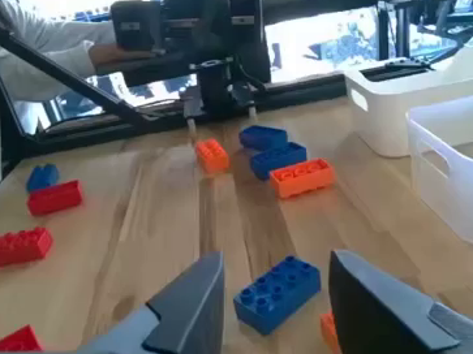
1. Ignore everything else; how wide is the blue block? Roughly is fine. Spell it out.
Four centimetres.
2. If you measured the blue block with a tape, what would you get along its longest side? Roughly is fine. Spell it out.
Seven centimetres.
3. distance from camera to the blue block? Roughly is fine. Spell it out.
Thirty-one centimetres.
